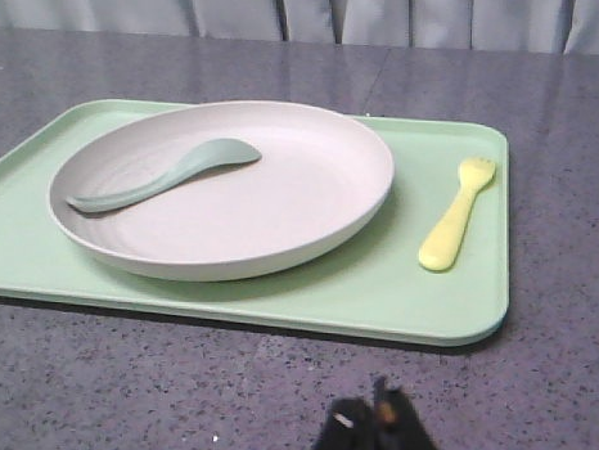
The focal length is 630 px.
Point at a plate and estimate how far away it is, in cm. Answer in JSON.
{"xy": [265, 216], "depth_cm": 42.6}
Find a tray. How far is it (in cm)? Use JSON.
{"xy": [368, 289], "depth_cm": 36.7}
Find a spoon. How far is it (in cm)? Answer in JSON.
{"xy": [216, 152], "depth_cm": 47.2}
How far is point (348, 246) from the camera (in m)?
0.403
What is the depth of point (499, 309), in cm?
33.6
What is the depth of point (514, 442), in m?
0.283
